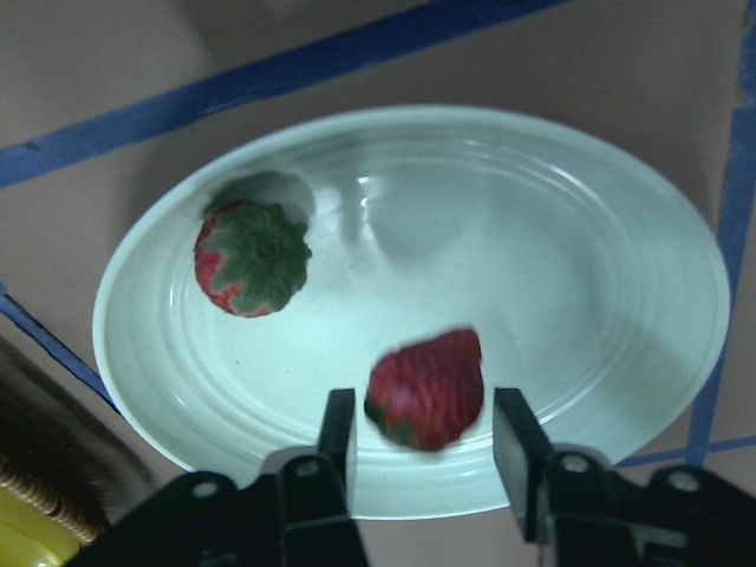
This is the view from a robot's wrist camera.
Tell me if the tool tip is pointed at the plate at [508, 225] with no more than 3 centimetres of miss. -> no
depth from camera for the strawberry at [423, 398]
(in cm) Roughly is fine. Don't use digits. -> fifteen centimetres
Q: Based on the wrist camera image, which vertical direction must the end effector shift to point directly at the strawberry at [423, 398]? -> up
